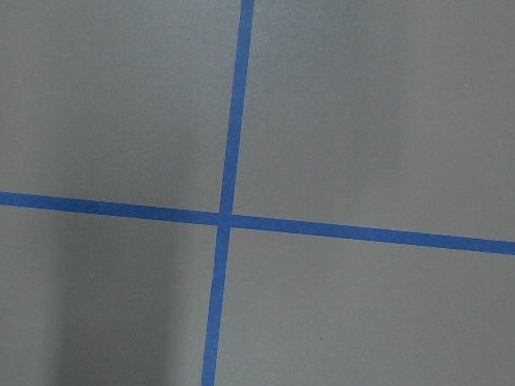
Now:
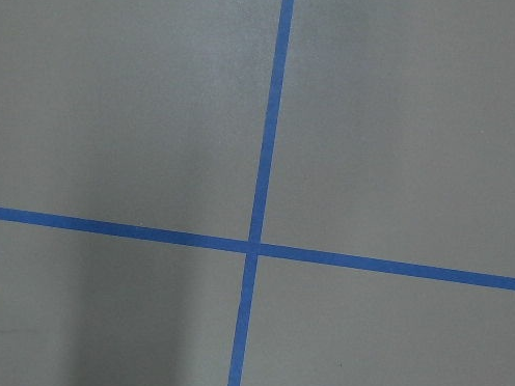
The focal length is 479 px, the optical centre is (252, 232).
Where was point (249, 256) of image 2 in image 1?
[221, 229]
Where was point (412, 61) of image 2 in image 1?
[390, 12]
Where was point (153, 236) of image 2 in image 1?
[117, 211]
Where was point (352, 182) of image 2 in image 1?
[328, 145]
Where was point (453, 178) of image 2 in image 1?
[436, 138]
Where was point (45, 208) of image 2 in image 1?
[1, 185]
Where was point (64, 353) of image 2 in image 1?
[30, 338]
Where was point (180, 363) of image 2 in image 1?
[152, 344]
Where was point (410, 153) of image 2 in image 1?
[390, 111]
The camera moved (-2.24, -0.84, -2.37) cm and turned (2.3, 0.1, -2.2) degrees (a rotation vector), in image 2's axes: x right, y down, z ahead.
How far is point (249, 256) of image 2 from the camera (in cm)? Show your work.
Same point in image 1: (221, 229)
Lens distortion: small
With the camera's turn undone = (221, 229) rotated by (-2.3, -0.1, 2.2) degrees = (220, 247)
Parallax in x = 220 − 249 = -29 px
Pixels from centre = 220 − 252 = -32 px
Depth = (focal length × move right − pixels from centre × move ahead) / parallax = (479 × (-2.24) − (-32) × (-2.37)) / (-29) = (-1072.96 − 75.84) / (-29) = -1148.8 / (-29) = 39.6 cm
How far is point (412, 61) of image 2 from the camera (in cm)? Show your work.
Same point in image 1: (390, 12)
Lens distortion: small
With the camera's turn undone = (390, 12) rotated by (-2.3, -0.1, 2.2) degrees = (395, 40)
Parallax in y = 40 − 61 = -21 px
Pixels from centre = 40 − 232 = -192 px
Depth = (focal length × move down − pixels from centre × move ahead) / parallax = (479 × (-0.84) − (-192) × (-2.37)) / (-21) = (-402.36 − 455.04) / (-21) = -857.4 / (-21) = 40.8 cm
